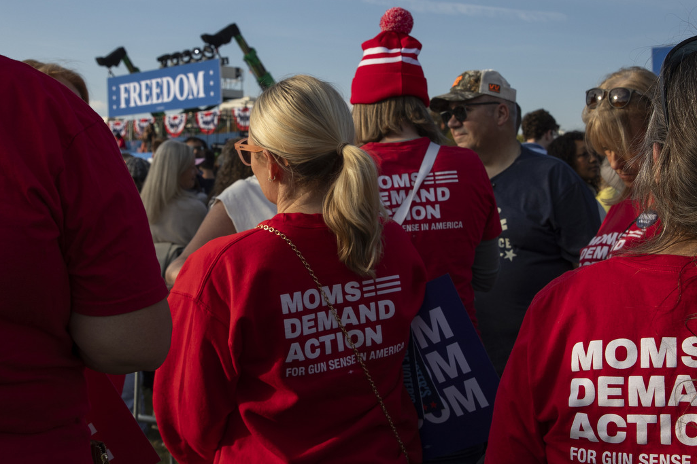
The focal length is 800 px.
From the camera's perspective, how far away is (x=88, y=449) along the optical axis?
1375mm

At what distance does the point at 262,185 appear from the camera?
7.11 feet

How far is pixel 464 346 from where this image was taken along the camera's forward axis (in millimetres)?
2360

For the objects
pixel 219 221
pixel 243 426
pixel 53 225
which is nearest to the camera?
pixel 53 225

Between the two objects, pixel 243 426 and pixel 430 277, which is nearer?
pixel 243 426

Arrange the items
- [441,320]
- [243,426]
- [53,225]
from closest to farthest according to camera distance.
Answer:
[53,225] → [243,426] → [441,320]

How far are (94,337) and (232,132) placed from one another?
2150cm

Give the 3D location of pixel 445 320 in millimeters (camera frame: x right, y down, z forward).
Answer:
(275, 255, 2346)

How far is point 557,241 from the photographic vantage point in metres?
3.81

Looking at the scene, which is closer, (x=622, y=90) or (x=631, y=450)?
(x=631, y=450)

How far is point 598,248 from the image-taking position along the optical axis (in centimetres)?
276

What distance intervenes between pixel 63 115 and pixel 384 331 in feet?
3.67

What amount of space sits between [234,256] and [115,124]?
2349cm

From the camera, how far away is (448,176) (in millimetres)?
2882

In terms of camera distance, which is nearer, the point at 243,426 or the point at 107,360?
the point at 107,360

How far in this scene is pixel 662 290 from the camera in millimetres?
1309

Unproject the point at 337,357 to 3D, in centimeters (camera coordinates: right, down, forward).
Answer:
(-3, 31, 200)

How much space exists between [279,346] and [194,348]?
0.67ft

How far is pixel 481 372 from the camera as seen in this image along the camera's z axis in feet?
7.84

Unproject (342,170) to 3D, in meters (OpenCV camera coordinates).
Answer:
(-0.02, -0.16, 2.07)

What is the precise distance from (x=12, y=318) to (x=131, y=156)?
7709 millimetres

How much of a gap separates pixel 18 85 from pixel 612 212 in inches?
83.8

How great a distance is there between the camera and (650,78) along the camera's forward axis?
290 cm
